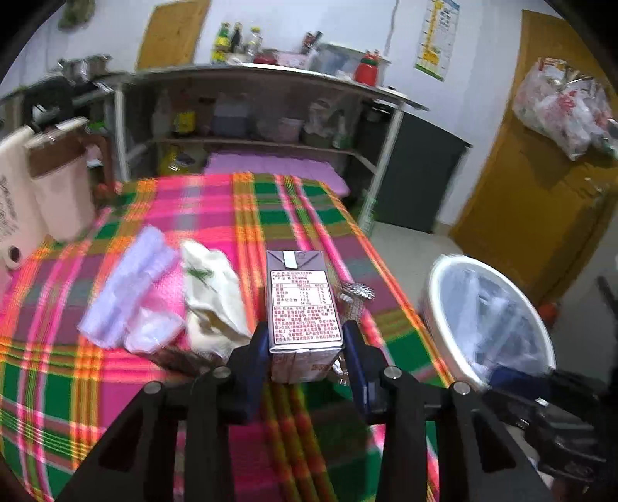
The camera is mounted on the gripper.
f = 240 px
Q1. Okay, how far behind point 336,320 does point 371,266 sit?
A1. 12.6 centimeters

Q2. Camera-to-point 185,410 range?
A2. 6.3 centimeters

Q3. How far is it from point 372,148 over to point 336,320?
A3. 107.8 centimeters

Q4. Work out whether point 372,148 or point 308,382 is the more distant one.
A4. Point 372,148

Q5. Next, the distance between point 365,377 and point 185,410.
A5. 6.5 centimeters

